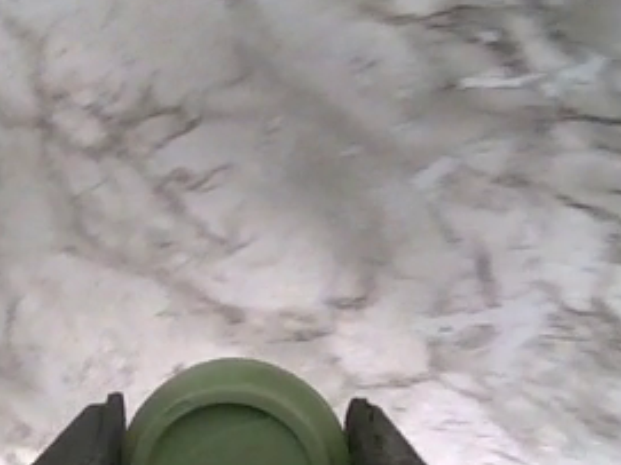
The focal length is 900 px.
the spot at (161, 440) or the spot at (317, 310) farther away - The spot at (317, 310)
closest to lens, the spot at (587, 353) or the spot at (26, 79) - The spot at (587, 353)
estimated depth of the spot at (399, 344) - 12.5 inches
